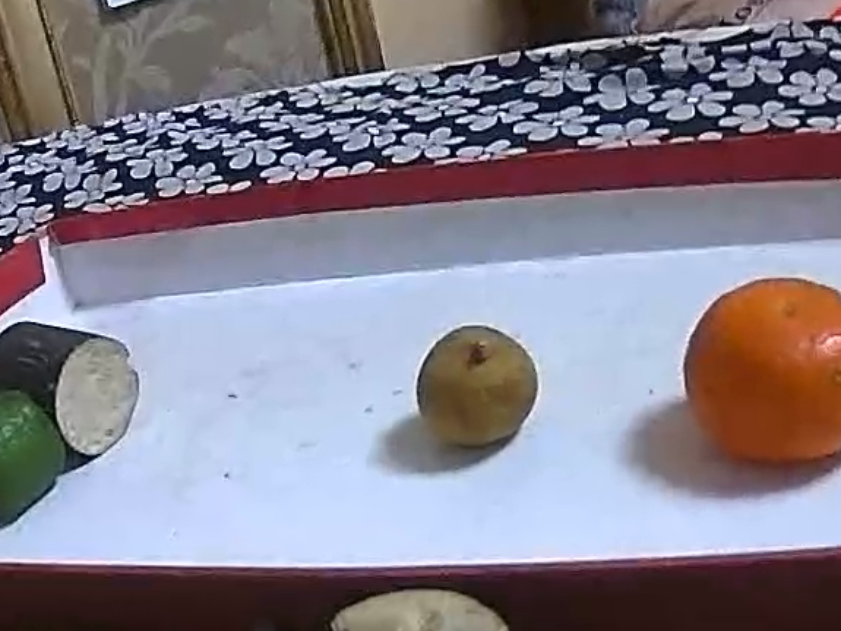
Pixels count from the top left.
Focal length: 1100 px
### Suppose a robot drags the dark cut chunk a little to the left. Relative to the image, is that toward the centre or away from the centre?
away from the centre

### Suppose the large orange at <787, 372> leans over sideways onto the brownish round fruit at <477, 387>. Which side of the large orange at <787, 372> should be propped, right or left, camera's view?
left

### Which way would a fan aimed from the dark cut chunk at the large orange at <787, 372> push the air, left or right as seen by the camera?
right

